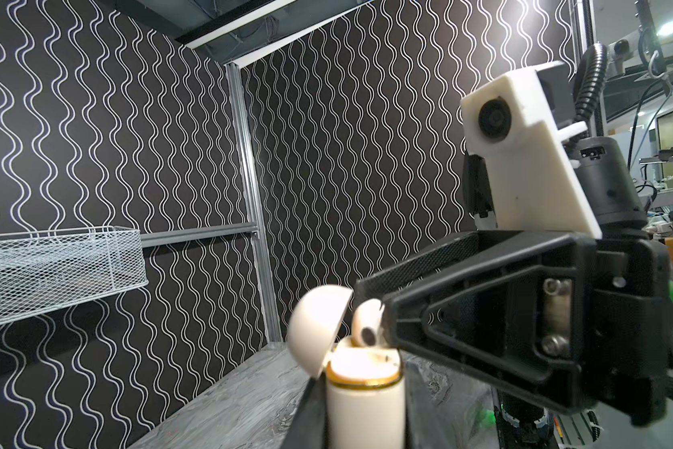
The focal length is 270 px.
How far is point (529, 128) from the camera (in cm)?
12.2
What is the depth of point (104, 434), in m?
0.556
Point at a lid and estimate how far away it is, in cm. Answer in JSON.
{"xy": [316, 343], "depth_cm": 7.9}
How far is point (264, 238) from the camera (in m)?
1.011
